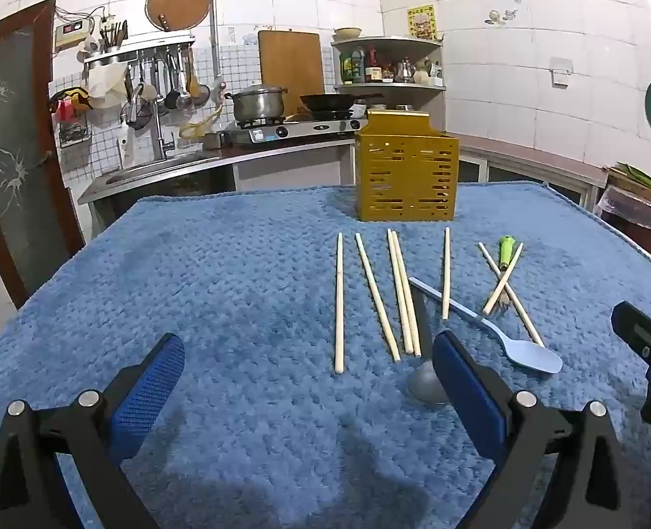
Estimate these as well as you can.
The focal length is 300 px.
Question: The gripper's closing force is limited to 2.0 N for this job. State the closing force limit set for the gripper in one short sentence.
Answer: The gripper's closing force is limited to 2.0 N.

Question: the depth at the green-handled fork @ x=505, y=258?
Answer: 32.0 centimetres.

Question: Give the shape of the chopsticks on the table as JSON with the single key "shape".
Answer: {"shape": "long thin stick"}

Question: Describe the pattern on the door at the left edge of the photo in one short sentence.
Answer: The dark glass panel of the door has pale, branching, starburst-like markings.

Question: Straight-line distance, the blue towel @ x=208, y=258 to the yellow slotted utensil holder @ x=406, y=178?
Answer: 29.2 centimetres.

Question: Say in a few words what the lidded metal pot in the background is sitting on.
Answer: On the gas stove

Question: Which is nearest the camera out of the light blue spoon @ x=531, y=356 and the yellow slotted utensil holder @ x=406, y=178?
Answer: The light blue spoon.

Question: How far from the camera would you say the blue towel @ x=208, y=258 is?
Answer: 35.6 centimetres.

